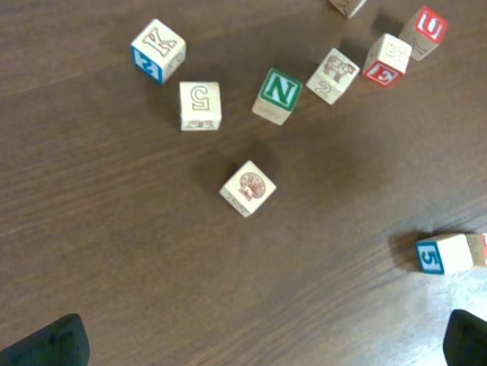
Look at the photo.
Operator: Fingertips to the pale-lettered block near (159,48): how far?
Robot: 0.254 metres
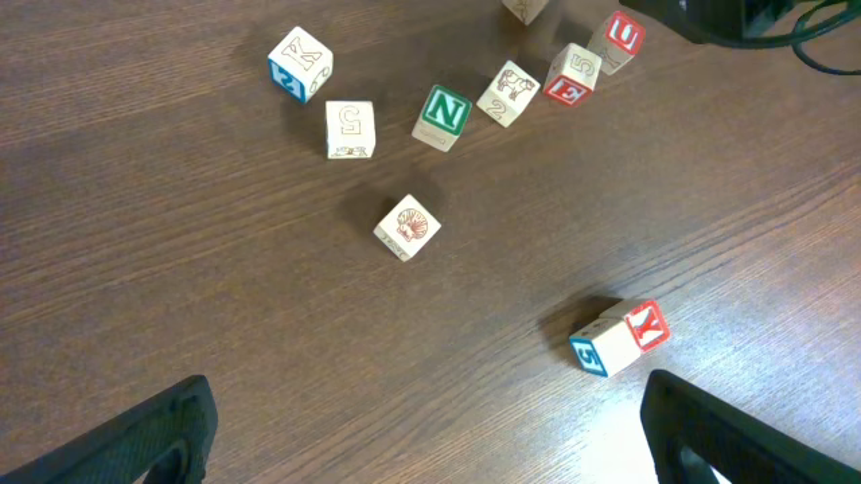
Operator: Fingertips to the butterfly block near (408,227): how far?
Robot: 0.192 metres
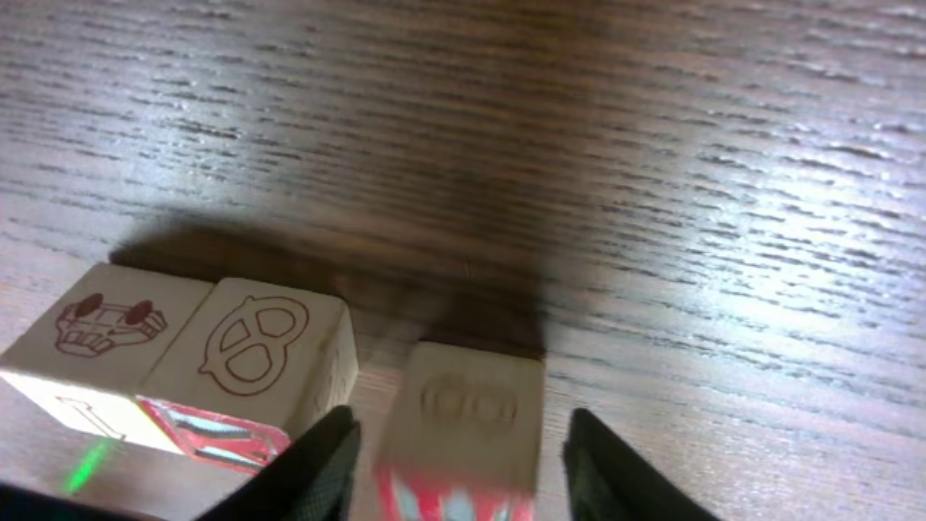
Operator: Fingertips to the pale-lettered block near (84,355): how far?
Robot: 0.074 metres
